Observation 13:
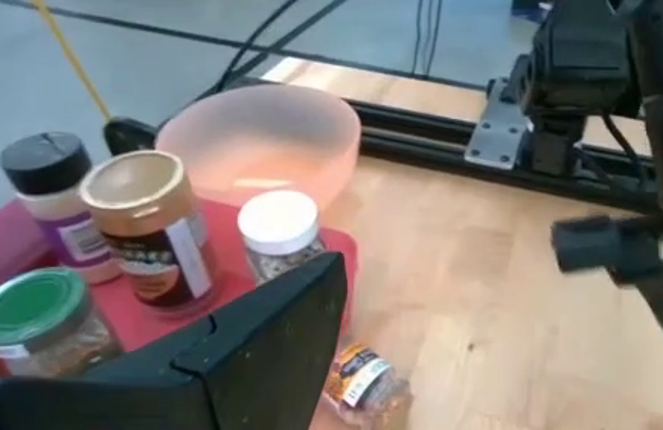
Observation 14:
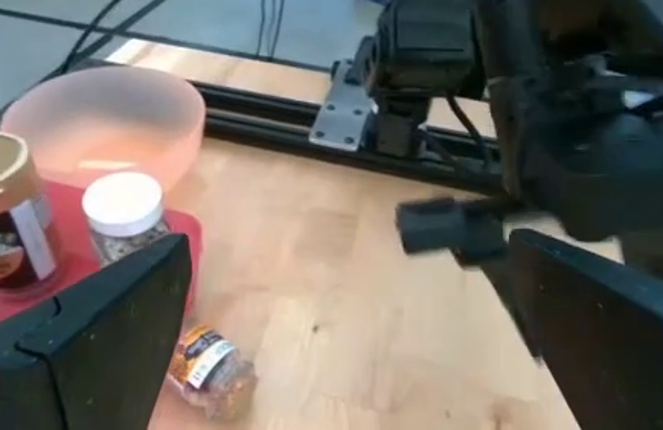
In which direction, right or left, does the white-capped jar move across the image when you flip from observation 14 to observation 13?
right
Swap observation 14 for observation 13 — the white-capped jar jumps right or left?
right
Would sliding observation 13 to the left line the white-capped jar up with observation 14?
yes
